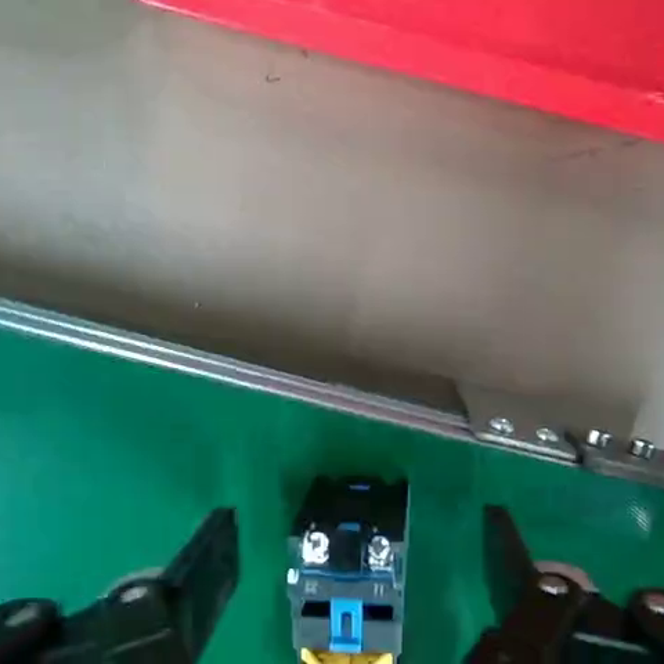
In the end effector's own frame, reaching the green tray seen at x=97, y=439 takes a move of 86 mm to the left, 19 mm up and 17 mm forward.
